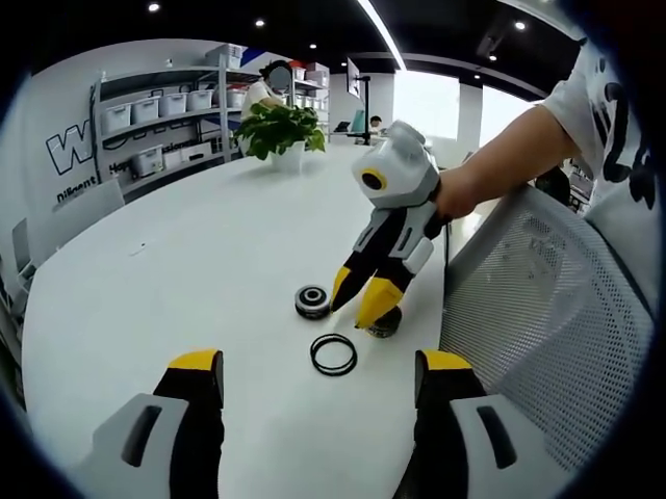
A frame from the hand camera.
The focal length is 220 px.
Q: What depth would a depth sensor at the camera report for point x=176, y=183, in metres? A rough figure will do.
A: approximately 0.85 m
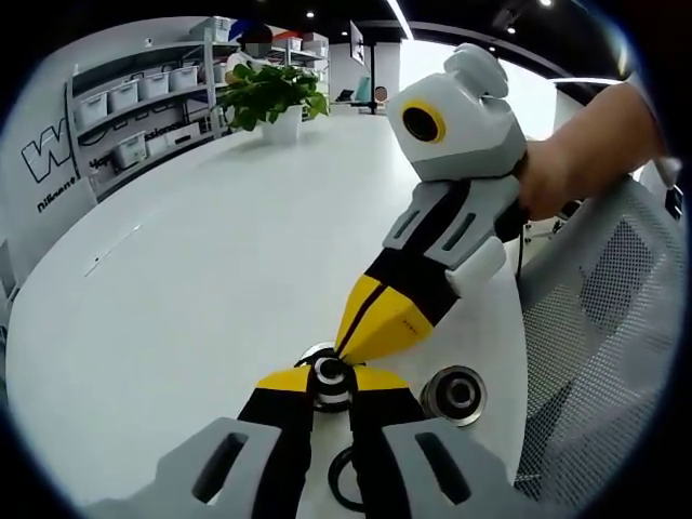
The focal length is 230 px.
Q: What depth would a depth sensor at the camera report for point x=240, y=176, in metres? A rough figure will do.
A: approximately 0.43 m
